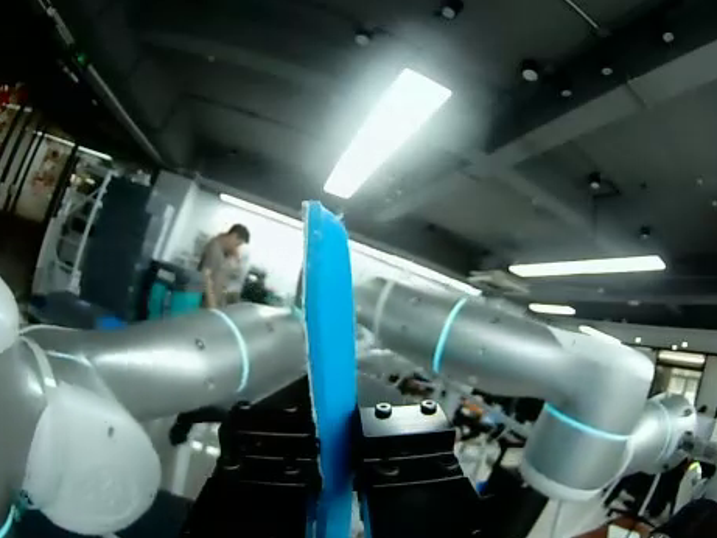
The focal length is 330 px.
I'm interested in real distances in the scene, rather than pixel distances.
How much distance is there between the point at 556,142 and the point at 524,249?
271.1 centimetres

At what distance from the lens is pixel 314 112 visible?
3058 millimetres

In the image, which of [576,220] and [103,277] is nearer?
[103,277]

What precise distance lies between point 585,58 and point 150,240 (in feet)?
9.624

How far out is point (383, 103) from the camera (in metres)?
1.703

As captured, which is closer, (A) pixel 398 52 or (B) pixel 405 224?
(A) pixel 398 52

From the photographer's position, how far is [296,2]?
5.989ft

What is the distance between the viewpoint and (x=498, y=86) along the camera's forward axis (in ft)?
6.660

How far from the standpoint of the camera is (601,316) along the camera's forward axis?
193.41 inches

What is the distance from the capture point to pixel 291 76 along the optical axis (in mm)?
2576

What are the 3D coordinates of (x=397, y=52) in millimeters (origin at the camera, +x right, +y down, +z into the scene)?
(321, -1629, 2085)

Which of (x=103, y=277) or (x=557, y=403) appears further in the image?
(x=103, y=277)

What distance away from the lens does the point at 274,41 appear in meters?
2.271

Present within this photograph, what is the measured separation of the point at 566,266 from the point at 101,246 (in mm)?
4413

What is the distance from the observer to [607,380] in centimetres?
25.4

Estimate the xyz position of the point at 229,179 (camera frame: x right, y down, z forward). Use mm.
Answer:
(-1968, -1370, 4644)

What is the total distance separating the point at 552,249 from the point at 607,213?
1164 millimetres

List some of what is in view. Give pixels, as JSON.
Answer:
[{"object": "insole", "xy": [327, 373]}]
